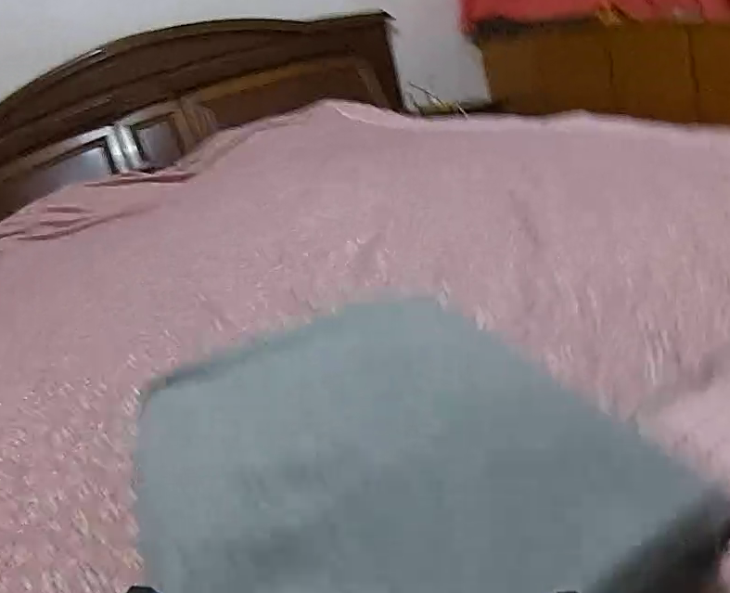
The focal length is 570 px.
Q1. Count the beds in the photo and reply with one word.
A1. One

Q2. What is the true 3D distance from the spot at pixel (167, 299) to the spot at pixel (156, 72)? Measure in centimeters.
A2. 160.8 centimeters

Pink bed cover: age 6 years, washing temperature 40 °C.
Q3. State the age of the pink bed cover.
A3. 6 years

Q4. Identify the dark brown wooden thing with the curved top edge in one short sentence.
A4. It is the headboard of a bed.

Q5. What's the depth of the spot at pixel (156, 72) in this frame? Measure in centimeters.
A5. 179.6 centimeters

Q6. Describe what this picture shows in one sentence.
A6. A folded grey-green cloth lies in front on a bed with a pink cover, with a dark wooden headboard and a red cloth on a wooden cabinet behind.

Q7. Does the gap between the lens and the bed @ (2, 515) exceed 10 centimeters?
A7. yes

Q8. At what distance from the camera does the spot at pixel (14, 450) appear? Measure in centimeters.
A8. 30.8 centimeters

